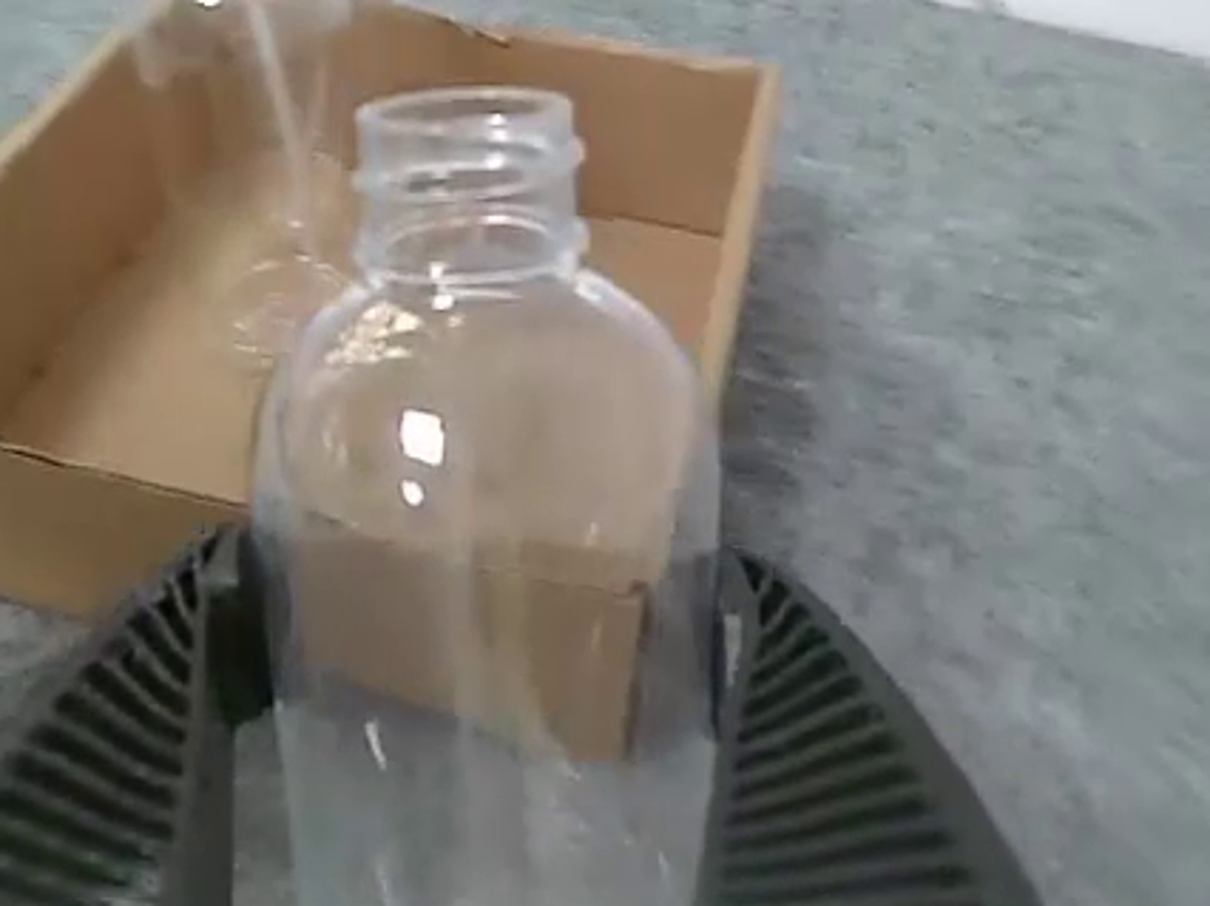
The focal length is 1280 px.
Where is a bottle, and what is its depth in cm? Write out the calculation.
Pixel: (461, 876)
Endpoints: (257, 538), (714, 538)
Size in pixels = 714 - 257 = 457 px
True size ≈ 4.4 cm
Depth = focal length × true size / size in pixels = 1280 × 4.4 / 457 = 12.3 cm
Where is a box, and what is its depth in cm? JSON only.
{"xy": [26, 413], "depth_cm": 31.9}
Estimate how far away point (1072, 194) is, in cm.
40.9
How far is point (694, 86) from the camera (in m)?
0.351
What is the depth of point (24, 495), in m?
0.248
